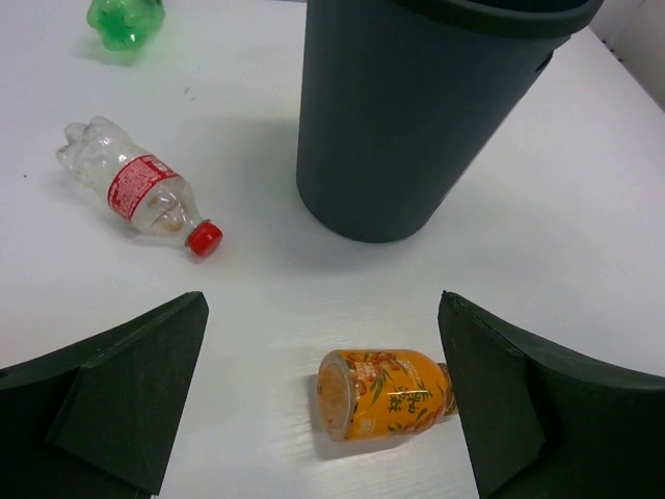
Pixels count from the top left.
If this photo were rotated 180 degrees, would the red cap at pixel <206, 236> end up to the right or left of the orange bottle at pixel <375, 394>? right
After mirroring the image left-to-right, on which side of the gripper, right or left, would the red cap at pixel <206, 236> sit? right
